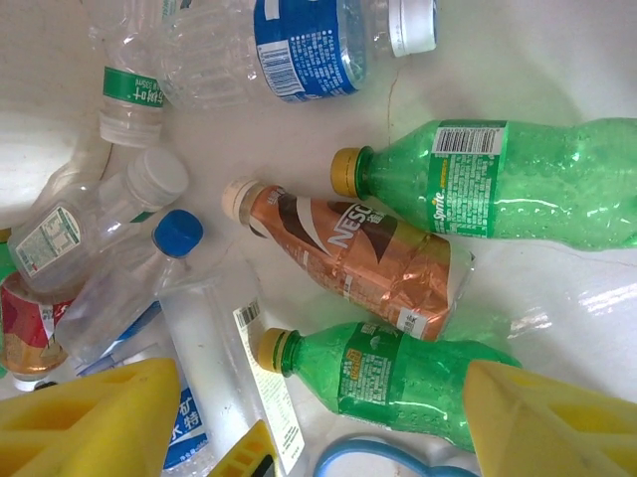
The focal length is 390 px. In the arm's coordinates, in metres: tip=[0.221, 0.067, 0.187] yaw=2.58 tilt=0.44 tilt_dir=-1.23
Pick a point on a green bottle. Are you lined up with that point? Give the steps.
Green bottle: at (518, 184)
Where the gripper would land: (400, 262)
Gap right in the picture ~ 0.051 m
Gap up in the picture ~ 0.041 m
Picture right, in the arm's axes = (cos(yaw), sin(yaw)) = (cos(2.58), sin(2.58)) = (-0.846, 0.533)
Picture up, in the arm's axes = (-sin(yaw), cos(yaw)) = (-0.533, -0.846)
Move = gap right * picture right + gap up * picture up = 0.051 * (-0.846, 0.533) + 0.041 * (-0.533, -0.846) = (-0.065, -0.008) m
Goal = tip + move = (0.221, 0.067) + (-0.065, -0.008) = (0.156, 0.059) m
Length of the move = sqrt((-0.065)**2 + (-0.008)**2) = 0.065 m
Lined up (within 0.02 m)? 0.065 >= 0.02, so no
